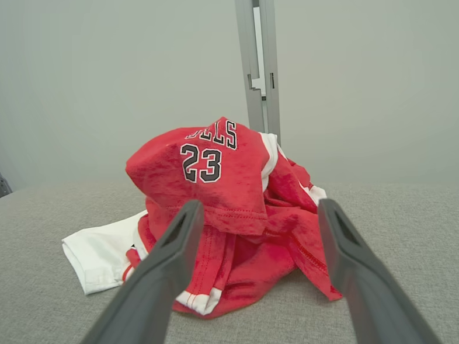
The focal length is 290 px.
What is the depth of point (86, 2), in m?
0.68
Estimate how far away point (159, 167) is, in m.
0.24
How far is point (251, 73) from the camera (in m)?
0.67
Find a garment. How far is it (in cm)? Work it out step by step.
Position in the image: (219, 164)
Opposite edges: (212, 125), (239, 308)
Size in pixels = √((239 − 212)² + (308 − 125)²) = 185 px
True size ≈ 15.6 cm
Distance = focal length × true size / size in pixels = 290 × 15.6 / 185 = 24.5 cm
